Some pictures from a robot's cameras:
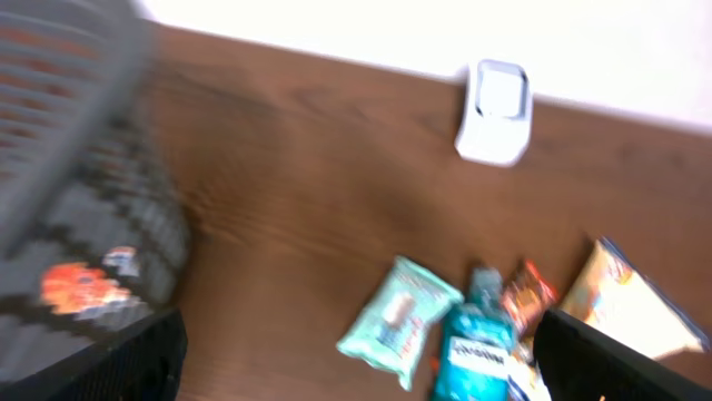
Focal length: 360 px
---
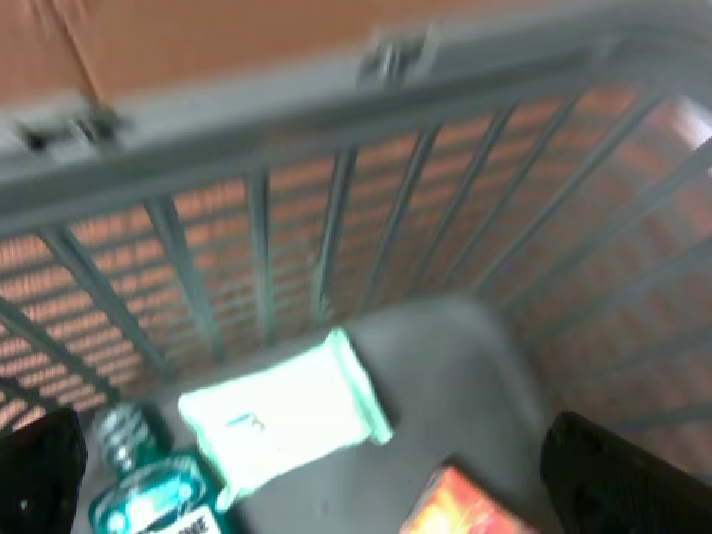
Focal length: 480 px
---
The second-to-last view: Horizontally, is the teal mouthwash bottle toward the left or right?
right
